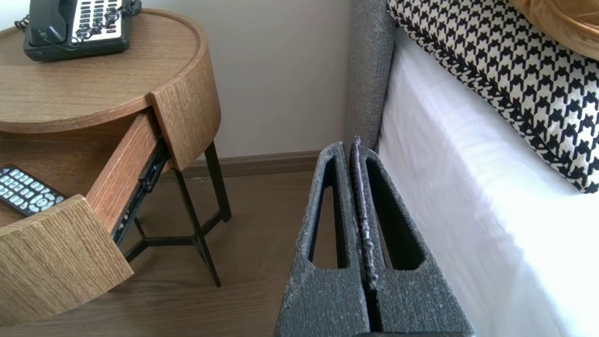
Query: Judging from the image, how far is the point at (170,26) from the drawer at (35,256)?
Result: 19 inches.
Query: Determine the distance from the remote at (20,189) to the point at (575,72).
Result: 28 inches.
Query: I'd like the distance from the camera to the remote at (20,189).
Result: 21 inches.
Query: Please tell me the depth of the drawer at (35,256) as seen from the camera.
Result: 15 inches.
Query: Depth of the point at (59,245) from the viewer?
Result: 15 inches.
